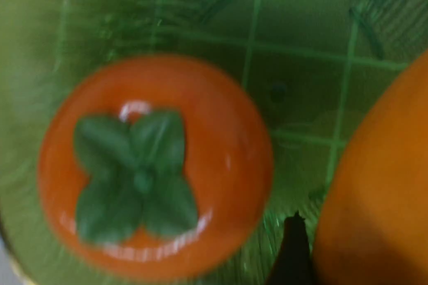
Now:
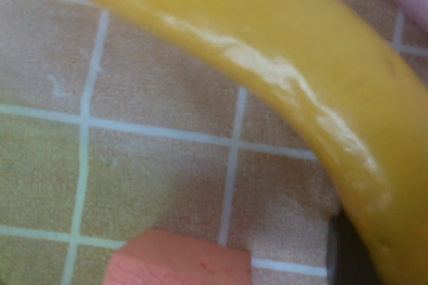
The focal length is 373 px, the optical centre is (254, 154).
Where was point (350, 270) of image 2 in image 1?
on the gripper
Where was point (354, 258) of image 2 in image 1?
on the gripper
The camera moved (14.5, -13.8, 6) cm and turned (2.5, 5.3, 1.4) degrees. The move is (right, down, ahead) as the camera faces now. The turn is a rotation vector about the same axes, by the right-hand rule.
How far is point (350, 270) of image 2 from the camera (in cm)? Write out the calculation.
Match in image 1: it moves with the camera, so can't triangulate
Depth ~ 8.4 cm
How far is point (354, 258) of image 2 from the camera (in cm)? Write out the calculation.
Match in image 1: it moves with the camera, so can't triangulate
Depth ~ 8.8 cm
